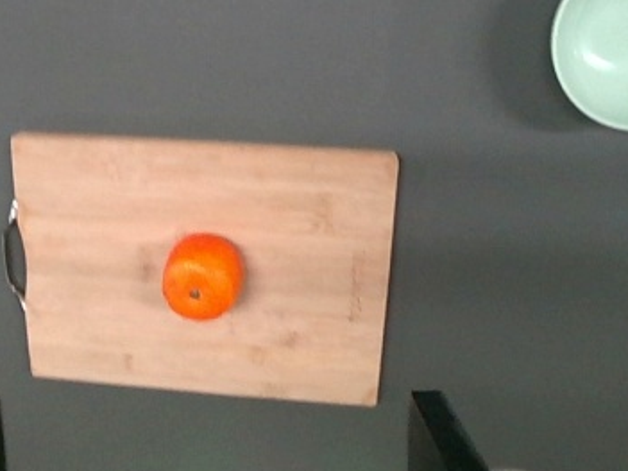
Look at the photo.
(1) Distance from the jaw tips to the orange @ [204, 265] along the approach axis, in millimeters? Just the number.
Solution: 389
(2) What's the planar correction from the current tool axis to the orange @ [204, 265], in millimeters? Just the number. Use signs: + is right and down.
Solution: [-28, 44]
